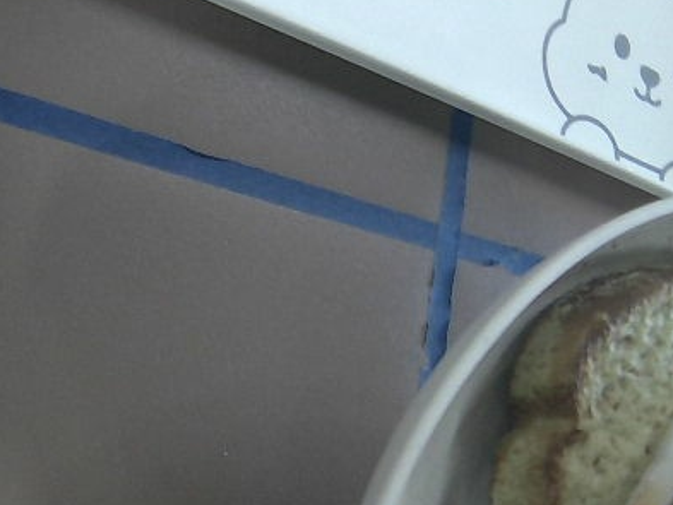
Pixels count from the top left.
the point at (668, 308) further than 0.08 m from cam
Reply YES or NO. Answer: YES
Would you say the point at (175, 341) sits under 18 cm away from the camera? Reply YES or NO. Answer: NO
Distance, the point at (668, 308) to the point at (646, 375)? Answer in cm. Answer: about 1.6 cm
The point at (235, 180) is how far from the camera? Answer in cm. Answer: about 25.5 cm
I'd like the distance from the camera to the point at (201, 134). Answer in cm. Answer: about 25.2 cm
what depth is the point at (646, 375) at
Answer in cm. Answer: about 16.7 cm
